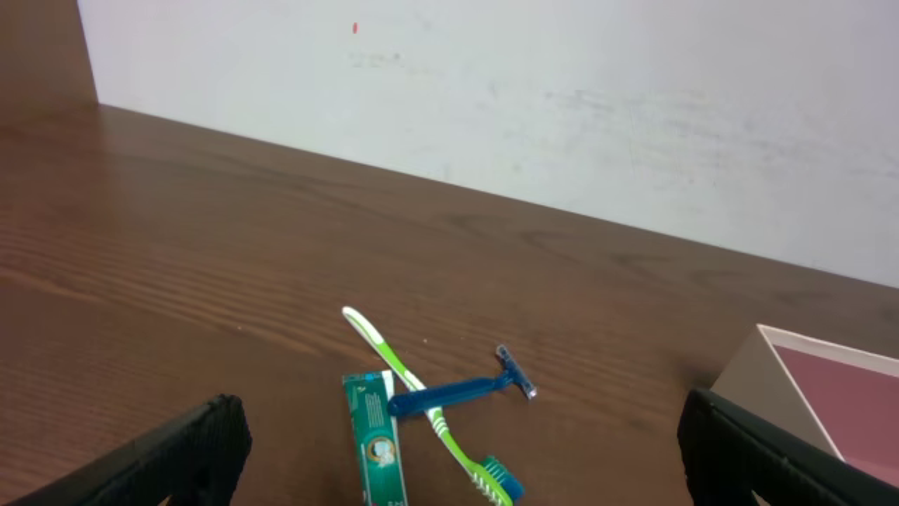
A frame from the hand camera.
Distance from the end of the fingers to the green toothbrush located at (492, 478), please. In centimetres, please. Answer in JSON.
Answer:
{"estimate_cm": 18.8}
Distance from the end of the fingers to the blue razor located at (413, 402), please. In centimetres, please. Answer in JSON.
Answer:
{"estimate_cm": 20.1}
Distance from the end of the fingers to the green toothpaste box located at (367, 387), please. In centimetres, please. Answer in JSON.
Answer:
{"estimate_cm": 21.1}
